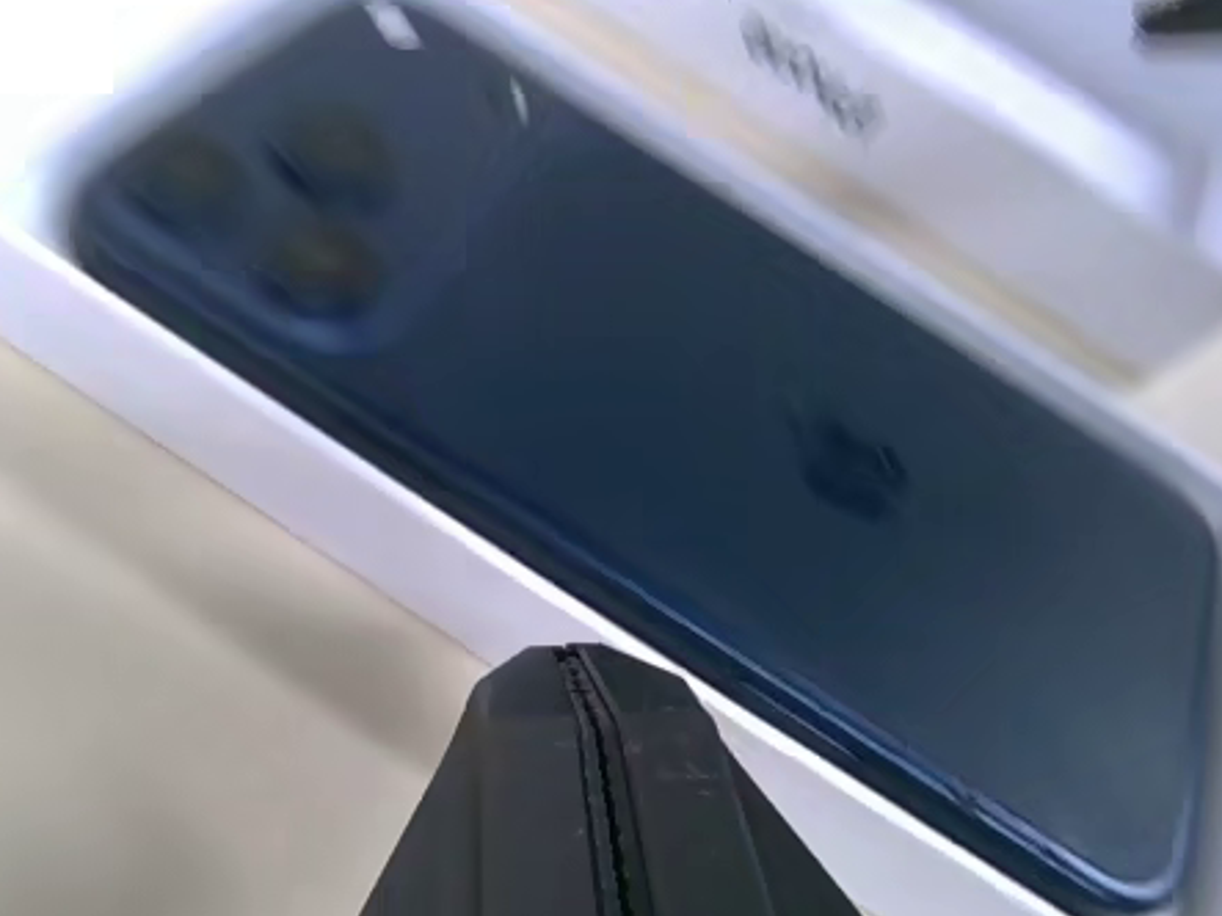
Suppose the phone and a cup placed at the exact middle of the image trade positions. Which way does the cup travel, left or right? right
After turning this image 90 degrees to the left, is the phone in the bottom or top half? top
